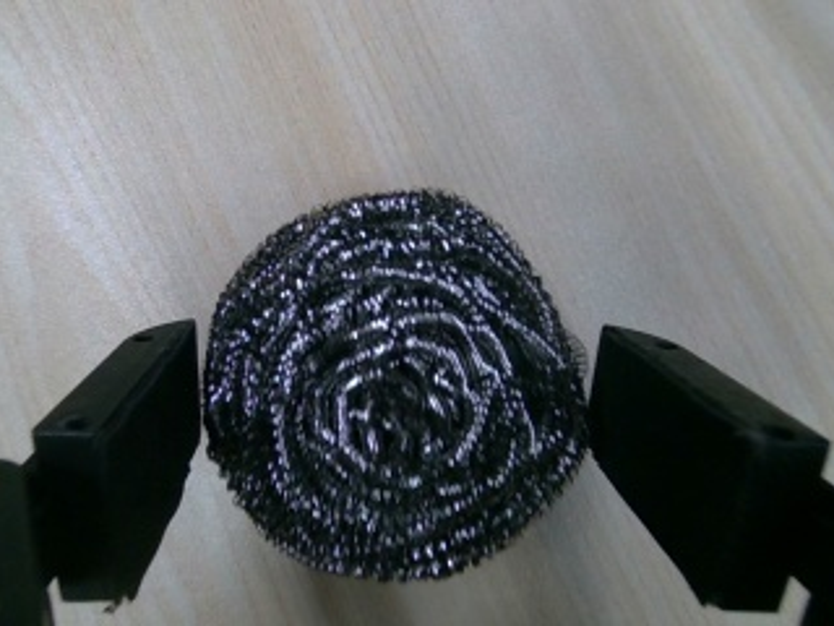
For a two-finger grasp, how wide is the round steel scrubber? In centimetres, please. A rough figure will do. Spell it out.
Five centimetres
